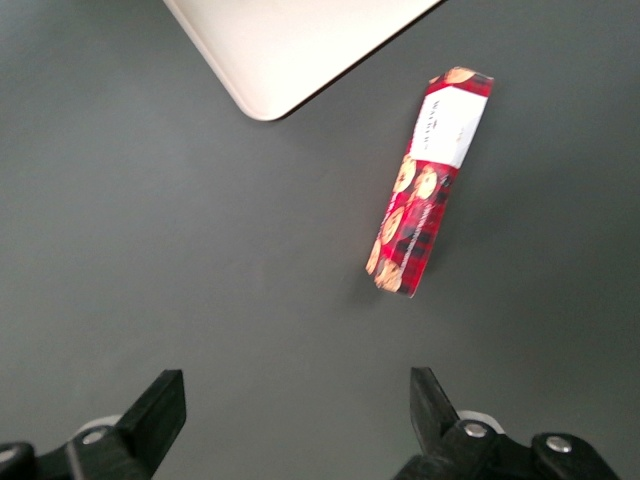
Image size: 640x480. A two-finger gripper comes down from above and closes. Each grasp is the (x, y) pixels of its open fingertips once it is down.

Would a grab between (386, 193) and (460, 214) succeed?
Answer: Yes

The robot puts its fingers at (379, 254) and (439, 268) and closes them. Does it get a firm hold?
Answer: No

